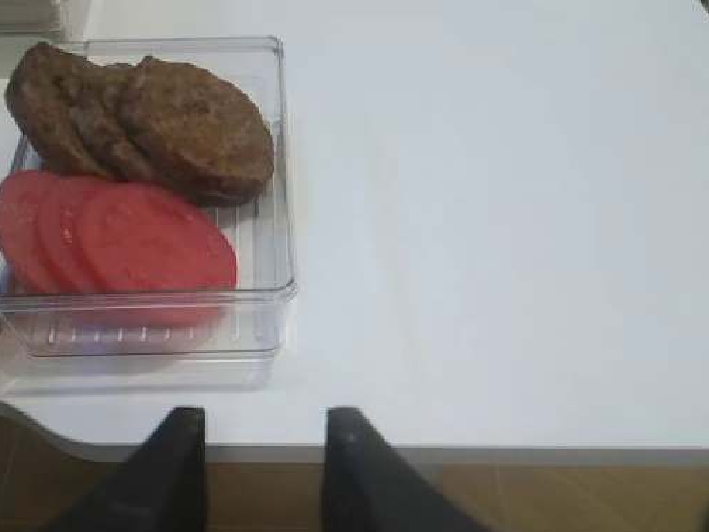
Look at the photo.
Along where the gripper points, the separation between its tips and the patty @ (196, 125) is 10.7 in.
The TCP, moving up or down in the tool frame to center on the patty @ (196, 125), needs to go 1.1 in up.
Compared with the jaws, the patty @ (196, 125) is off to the left.
